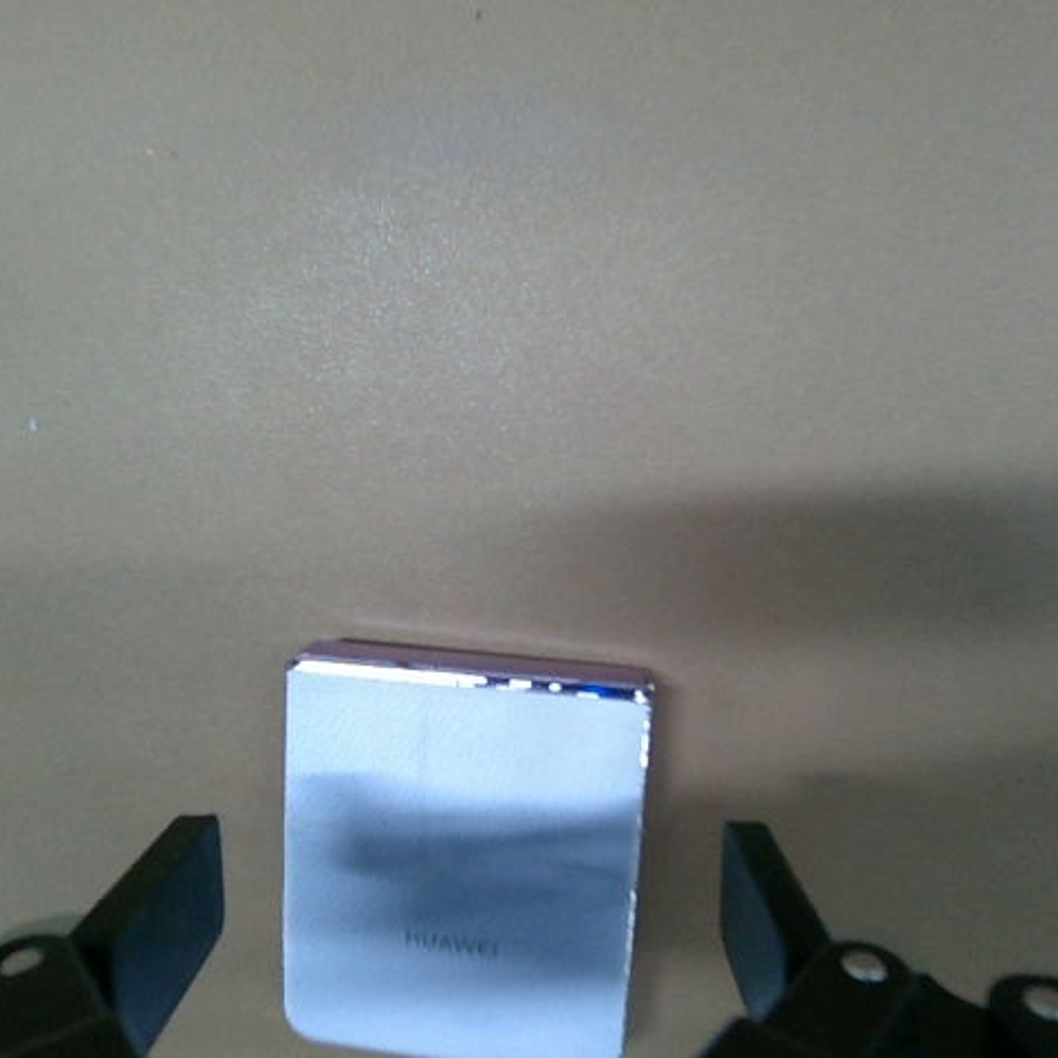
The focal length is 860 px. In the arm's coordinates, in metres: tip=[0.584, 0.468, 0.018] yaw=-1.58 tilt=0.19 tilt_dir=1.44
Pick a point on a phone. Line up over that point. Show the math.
Phone: at (466, 787)
Going straight down, the gripper lands at: (486, 832)
Gap right in the image ≈ -0.004 m
Gap up in the image ≈ 0.009 m
Image right, in the arm's axes = (cos(yaw), sin(yaw)) = (cos(-1.58), sin(-1.58)) = (-0.009, -1.000)
Image up, in the arm's axes = (-sin(yaw), cos(yaw)) = (1.000, -0.009)
Move = gap right × image right + gap up × image up = -0.004 × (-0.009, -1.000) + 0.009 × (1.000, -0.009) = (0.009, 0.004) m
Goal = tip + move = (0.584, 0.468) + (0.009, 0.004) = (0.593, 0.472) m
Distance to move = √(0.009² + 0.004²) = 0.010 m
Lined up to begin with (within 0.02 m)? 0.010 < 0.02, so yes
